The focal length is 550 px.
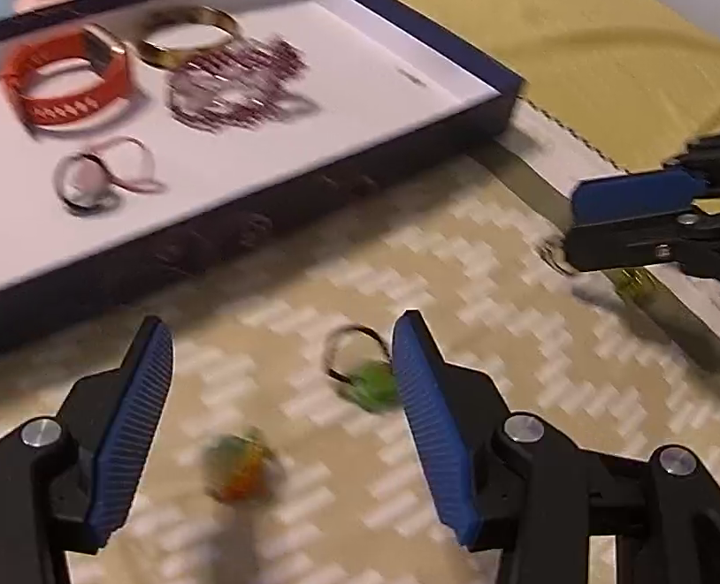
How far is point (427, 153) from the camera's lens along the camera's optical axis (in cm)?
22.0

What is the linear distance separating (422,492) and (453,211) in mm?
118

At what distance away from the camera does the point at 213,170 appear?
21.3cm

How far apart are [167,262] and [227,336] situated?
0.099 feet

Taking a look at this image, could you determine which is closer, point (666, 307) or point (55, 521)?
point (55, 521)

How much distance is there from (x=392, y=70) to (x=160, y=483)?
23.9 centimetres

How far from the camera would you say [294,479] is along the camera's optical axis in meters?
0.146

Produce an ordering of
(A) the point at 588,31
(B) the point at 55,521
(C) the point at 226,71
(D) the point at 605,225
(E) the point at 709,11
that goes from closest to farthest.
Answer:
(B) the point at 55,521, (D) the point at 605,225, (C) the point at 226,71, (A) the point at 588,31, (E) the point at 709,11

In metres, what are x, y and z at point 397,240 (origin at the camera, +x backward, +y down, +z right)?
(-0.207, -0.019, 0.014)

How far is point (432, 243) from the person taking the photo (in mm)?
210

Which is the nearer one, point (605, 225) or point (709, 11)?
point (605, 225)

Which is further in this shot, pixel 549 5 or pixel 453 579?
pixel 549 5

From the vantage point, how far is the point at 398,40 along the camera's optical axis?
29.0 centimetres

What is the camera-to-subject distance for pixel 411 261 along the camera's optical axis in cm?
20.3

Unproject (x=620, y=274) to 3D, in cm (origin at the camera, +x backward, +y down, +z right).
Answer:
(-21.1, -0.3, 11.0)

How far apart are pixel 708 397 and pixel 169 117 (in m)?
0.262

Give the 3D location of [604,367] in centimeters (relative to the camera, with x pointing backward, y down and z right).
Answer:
(-18.5, 3.1, 9.0)

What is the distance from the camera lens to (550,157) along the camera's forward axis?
256 millimetres

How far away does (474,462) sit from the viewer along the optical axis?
0.080m

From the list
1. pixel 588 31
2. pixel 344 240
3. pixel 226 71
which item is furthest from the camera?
pixel 588 31

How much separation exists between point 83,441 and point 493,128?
0.225 metres

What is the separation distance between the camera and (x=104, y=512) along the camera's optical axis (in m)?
0.069

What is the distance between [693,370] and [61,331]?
0.759 feet
